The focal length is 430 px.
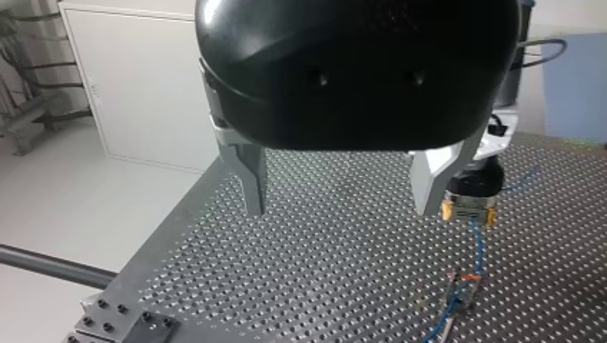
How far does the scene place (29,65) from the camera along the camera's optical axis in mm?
2101

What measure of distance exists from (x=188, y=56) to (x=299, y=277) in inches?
49.61

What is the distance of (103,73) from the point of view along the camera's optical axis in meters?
1.801

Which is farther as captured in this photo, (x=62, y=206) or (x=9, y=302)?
(x=62, y=206)

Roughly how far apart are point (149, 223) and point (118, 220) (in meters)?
0.132

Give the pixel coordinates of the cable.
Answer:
(478, 247)

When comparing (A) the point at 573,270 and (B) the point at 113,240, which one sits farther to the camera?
(B) the point at 113,240

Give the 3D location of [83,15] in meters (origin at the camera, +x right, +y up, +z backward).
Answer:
(-0.859, 0.652, -1.669)

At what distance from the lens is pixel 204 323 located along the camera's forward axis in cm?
56.9

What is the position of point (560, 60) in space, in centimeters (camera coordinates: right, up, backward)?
(69.6, 34.4, -120.5)

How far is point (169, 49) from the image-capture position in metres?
1.645

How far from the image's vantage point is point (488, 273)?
0.647 metres

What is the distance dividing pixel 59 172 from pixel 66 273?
1.558 m

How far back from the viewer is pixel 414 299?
0.606 meters

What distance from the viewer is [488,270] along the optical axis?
650 mm

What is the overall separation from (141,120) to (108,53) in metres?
0.298

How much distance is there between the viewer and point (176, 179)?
1985 millimetres

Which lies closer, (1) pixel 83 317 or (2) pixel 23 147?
(1) pixel 83 317
